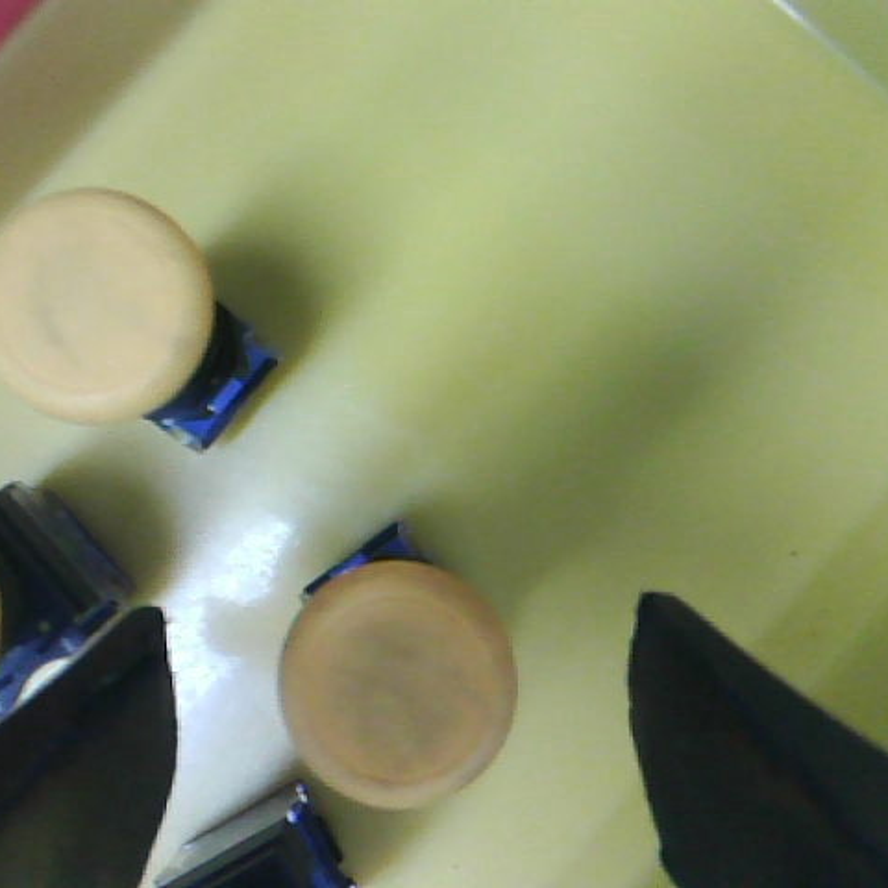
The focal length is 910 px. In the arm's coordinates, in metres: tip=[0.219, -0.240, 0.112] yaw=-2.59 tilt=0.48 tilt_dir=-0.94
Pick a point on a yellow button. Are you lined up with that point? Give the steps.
Yellow button: at (396, 665)
Where the gripper would land: (427, 649)
Gap right in the picture: about -0.005 m
Gap up in the picture: about -0.002 m
Picture right, in the arm's axes = (cos(yaw), sin(yaw)) = (cos(-2.59), sin(-2.59)) = (-0.852, -0.524)
Picture up, in the arm's axes = (-sin(yaw), cos(yaw)) = (0.524, -0.852)
Move = gap right * picture right + gap up * picture up = -0.005 * (-0.852, -0.524) + (-0.002) * (0.524, -0.852) = (0.003, 0.004) m
Goal = tip + move = (0.219, -0.240) + (0.003, 0.004) = (0.222, -0.236) m
Length of the move = sqrt(0.003^2 + 0.004^2) = 0.005 m
Lined up (within 0.02 m)? 0.005 < 0.02, so yes
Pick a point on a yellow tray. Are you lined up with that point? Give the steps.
Yellow tray: at (618, 287)
Where the gripper would land: (427, 649)
Gap right in the picture: about 0.047 m
Gap up in the picture: about 0.076 m
Picture right, in the arm's axes = (cos(yaw), sin(yaw)) = (cos(-2.59), sin(-2.59)) = (-0.852, -0.524)
Picture up, in the arm's axes = (-sin(yaw), cos(yaw)) = (0.524, -0.852)
Move = gap right * picture right + gap up * picture up = 0.047 * (-0.852, -0.524) + 0.076 * (0.524, -0.852) = (0.000, -0.089) m
Goal = tip + move = (0.219, -0.240) + (0.000, -0.089) = (0.219, -0.329) m
Length of the move = sqrt(0.000^2 + (-0.089)^2) = 0.089 m
Lined up (within 0.02 m)? 0.089 >= 0.02, so no
